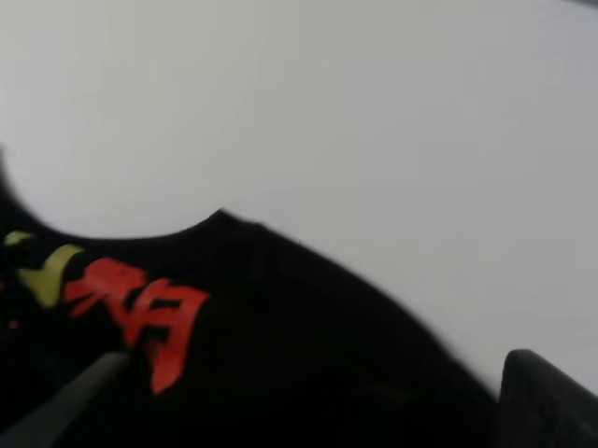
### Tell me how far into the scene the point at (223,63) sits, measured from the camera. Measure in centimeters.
Roughly 29.9 cm from the viewpoint.

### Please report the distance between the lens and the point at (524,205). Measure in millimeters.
Roughly 267 mm.

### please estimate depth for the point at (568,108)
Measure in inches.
Looks like 11.2 in.

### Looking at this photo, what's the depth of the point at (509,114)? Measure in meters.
It's roughly 0.285 m from the lens.

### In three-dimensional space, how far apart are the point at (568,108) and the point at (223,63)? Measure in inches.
About 6.9 in, straight-line.

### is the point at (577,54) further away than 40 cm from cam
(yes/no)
No.

